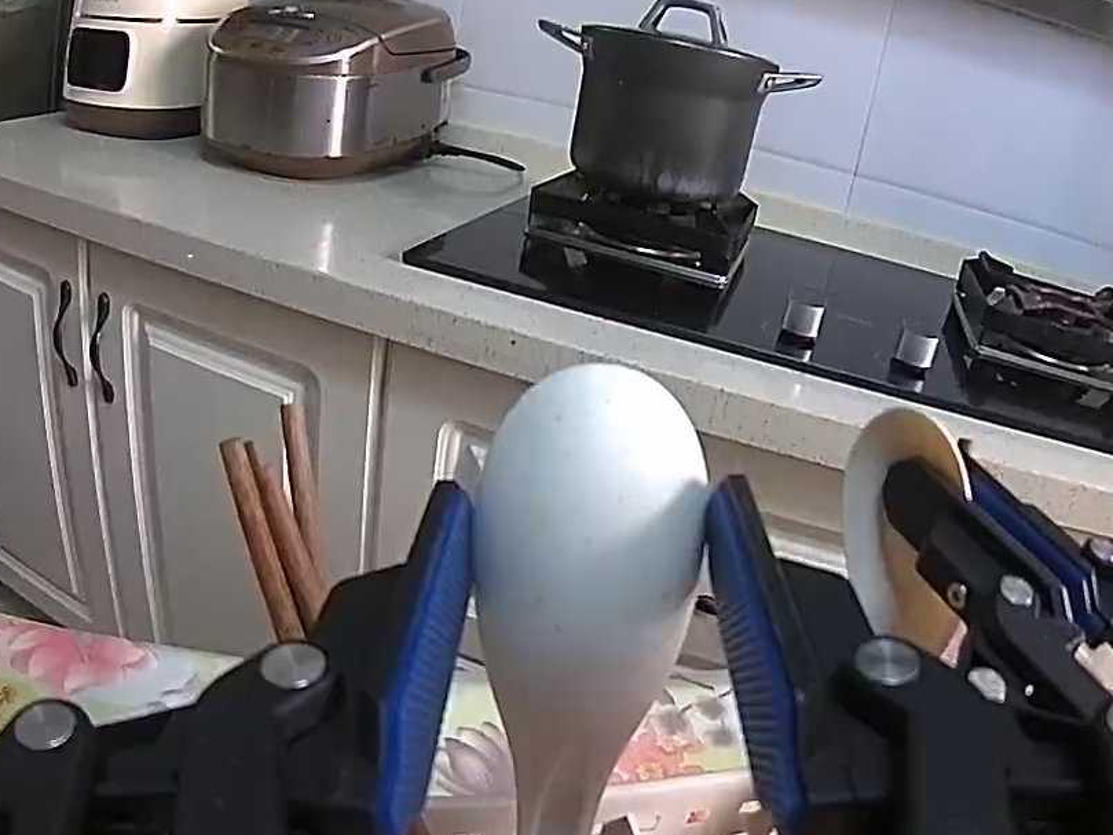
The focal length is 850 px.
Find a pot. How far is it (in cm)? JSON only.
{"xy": [667, 109], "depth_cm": 80.0}
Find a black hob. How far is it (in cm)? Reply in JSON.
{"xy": [874, 301], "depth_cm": 86.5}
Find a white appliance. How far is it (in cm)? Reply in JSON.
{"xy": [132, 72], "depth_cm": 96.3}
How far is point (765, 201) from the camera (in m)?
1.140
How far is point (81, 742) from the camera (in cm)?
6.4
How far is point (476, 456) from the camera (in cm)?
71.1
